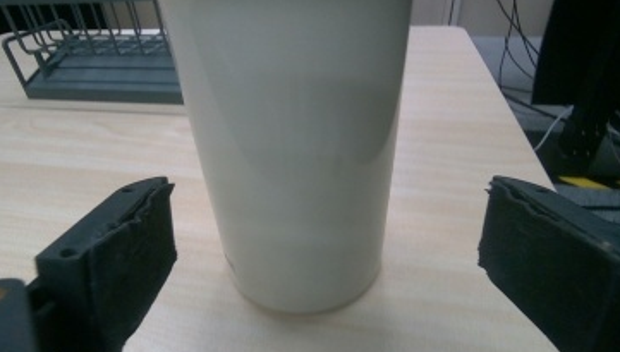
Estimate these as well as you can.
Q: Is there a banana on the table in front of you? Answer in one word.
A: No
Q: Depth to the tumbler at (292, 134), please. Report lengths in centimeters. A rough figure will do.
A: approx. 11 centimeters
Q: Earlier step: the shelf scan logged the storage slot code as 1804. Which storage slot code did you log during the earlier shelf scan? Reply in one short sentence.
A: The storage slot code logged was 1804.
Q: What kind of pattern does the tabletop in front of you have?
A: Light wood grain
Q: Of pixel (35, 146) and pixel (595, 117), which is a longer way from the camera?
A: pixel (595, 117)
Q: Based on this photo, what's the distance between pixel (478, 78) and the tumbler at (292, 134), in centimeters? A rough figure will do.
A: approx. 33 centimeters
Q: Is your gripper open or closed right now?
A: Your gripper is open.
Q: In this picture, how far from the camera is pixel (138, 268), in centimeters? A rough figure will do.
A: approx. 8 centimeters
